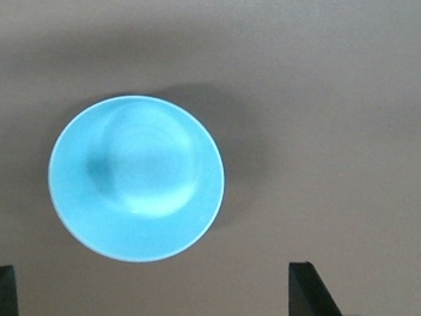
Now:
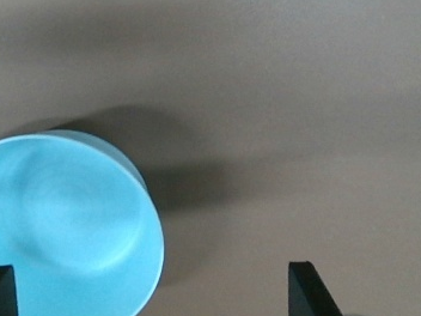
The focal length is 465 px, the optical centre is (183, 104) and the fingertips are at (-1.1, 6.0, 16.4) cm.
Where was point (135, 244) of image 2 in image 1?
[193, 196]
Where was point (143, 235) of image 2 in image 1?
[200, 188]
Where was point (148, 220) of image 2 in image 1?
[204, 178]
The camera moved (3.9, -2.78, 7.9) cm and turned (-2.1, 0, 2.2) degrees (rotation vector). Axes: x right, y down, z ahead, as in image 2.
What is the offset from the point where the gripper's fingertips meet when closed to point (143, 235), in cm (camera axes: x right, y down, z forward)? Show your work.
Match in image 1: (200, 188)
Lens distortion: small
Without the rotation = (200, 188) rotated by (2.1, 0, -2.2) degrees = (203, 170)
Parallax in y = 170 − 235 = -65 px
Pixels from centre = 170 − 104 = 66 px
Depth = (focal length × move down − pixels from centre × move ahead) / parallax = (465 × (-2.78) − 66 × 7.9) / (-65) = (-1292.7 − 521.4) / (-65) = -1814.1 / (-65) = 27.9 cm
Right of the camera = (x − centre x) × depth / focal length = (143 − 183) × 27.9 / 465 = -2.4 cm
Down from the camera = (y − centre y) × depth / focal length = (235 − 104) × 27.9 / 465 = 7.9 cm
From the fingertips = (right, down, depth) − fingertips = (-2.4, 7.9, 27.9) − (-1.1, 6.0, 16.4) = (-1.3, 1.9, 11.5) cm
Is that point where the fingertips would close? no
